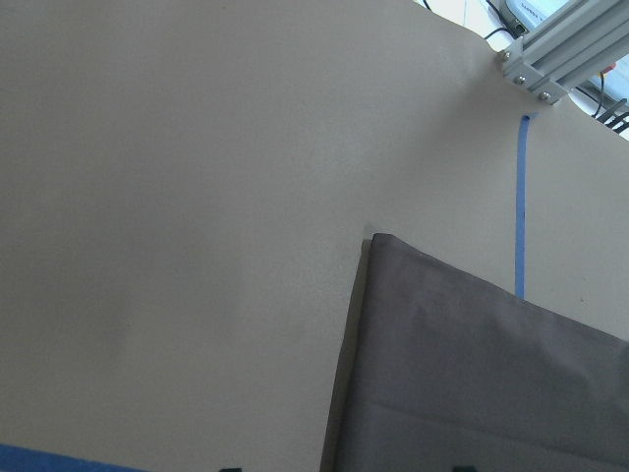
How far is the spot at pixel (237,219) from me, looking through this camera? No need to be exact.
Answer:
In camera coordinates, the spot at pixel (237,219) has a depth of 27 cm.
Estimate how far from the lens the spot at pixel (410,256) is. No need to be exact.
Answer:
The range from the camera to the spot at pixel (410,256) is 32 cm.
Is the spot at pixel (575,33) nearer the camera than the spot at pixel (302,84), or is it the reverse?
Answer:
In the depth comparison of the spot at pixel (575,33) and the spot at pixel (302,84), the closer one is the spot at pixel (302,84).
Which is more close to camera, the spot at pixel (175,454) or the spot at pixel (389,42)?
Answer:
From the camera's viewpoint, the closer of the spot at pixel (175,454) and the spot at pixel (389,42) is the spot at pixel (175,454).
How far away does the spot at pixel (377,280) sit from the point where this was shot? No need to be exact.
Answer:
The range from the camera to the spot at pixel (377,280) is 30 cm.
What distance separates the spot at pixel (237,219) from the spot at pixel (389,42)? No need to be exact.
Answer:
The distance separating the spot at pixel (237,219) and the spot at pixel (389,42) is roughly 21 cm.
Measure how far the spot at pixel (575,33) and the spot at pixel (175,454) are from each other. No need to be exact.
Answer:
From the spot at pixel (575,33) to the spot at pixel (175,454) it is 42 cm.
